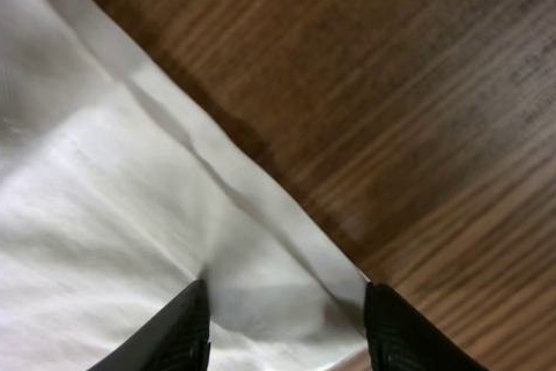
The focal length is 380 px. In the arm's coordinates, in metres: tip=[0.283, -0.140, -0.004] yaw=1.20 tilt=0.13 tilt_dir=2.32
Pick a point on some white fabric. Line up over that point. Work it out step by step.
White fabric: pixel (99, 198)
Spot straight below the gripper: (294, 283)
Error right in the image ≈ -0.049 m
Error up in the image ≈ 0.025 m
Image right, in the arm's axes = (cos(yaw), sin(yaw)) = (cos(1.20), sin(1.20)) = (0.362, 0.932)
Image up, in the arm's axes = (-sin(yaw), cos(yaw)) = (-0.932, 0.362)
Move = error right × image right + error up × image up = -0.049 × (0.362, 0.932) + 0.025 × (-0.932, 0.362) = (-0.041, -0.037) m
Goal = tip + move = (0.283, -0.140) + (-0.041, -0.037) = (0.242, -0.177) m
Length of the move = √((-0.041)² + (-0.037)²) = 0.055 m
Already lined up (within 0.02 m)? 0.055 ≥ 0.02, so no
